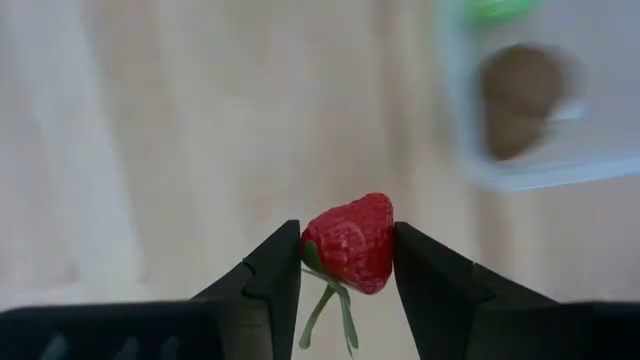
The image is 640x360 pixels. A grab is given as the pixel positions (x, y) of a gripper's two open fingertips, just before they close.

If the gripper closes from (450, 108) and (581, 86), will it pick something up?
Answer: Yes

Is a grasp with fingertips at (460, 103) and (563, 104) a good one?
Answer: Yes

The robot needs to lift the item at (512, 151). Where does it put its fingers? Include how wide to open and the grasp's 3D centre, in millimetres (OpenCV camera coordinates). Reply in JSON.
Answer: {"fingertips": [[459, 83], [559, 116]], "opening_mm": 71, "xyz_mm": [124, -55, 213]}

